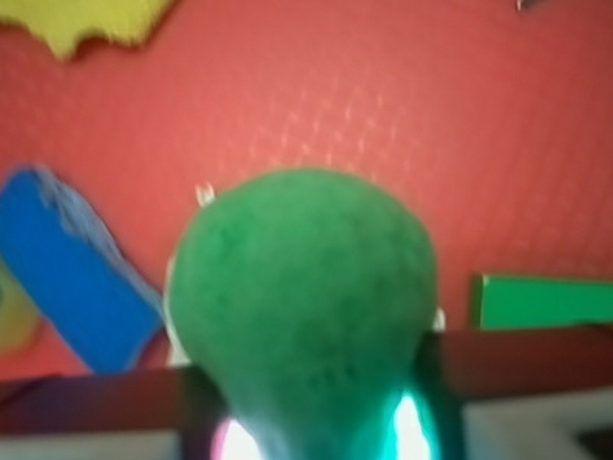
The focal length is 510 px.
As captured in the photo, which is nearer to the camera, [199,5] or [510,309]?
[510,309]

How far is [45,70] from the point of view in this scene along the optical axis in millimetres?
181

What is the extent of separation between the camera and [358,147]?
0.17 m

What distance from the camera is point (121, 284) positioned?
0.17 metres

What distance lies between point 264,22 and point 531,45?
0.306 ft

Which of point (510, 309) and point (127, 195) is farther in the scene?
point (127, 195)

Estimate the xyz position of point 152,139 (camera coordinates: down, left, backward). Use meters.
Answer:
(-0.031, 0.053, -0.177)

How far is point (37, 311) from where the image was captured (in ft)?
0.57

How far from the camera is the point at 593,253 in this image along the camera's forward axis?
16.6 cm

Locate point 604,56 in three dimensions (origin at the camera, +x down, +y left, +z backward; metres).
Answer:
(-0.061, -0.104, -0.169)

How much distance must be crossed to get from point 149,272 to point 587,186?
15.2 centimetres

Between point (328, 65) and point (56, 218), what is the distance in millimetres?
107

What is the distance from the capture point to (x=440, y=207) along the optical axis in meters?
0.17

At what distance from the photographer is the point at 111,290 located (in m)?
0.17

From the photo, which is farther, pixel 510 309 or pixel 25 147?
pixel 25 147

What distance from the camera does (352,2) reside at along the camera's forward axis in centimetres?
17.5

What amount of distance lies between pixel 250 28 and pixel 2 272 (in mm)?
118

